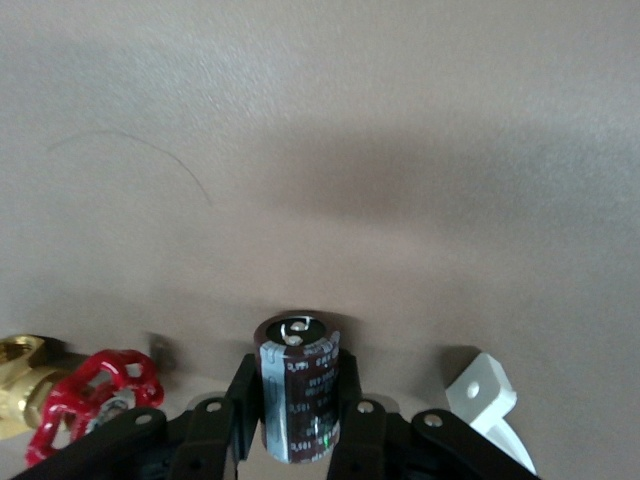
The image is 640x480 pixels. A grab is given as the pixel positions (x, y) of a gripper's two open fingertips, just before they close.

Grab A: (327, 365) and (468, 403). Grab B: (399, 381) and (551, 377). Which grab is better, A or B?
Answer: B

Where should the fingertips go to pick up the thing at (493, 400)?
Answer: [[421, 364], [529, 393]]

